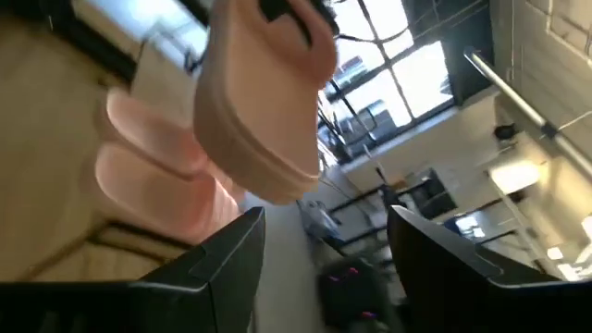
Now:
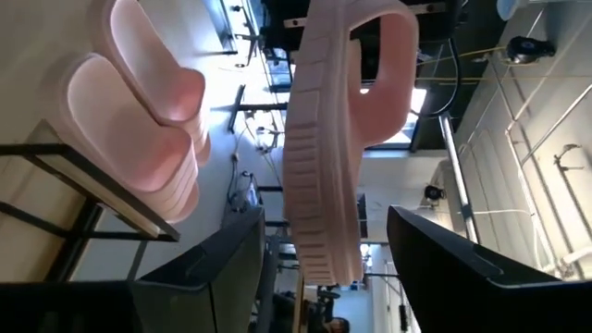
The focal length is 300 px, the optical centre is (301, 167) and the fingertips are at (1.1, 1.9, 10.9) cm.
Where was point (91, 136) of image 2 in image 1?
[127, 205]
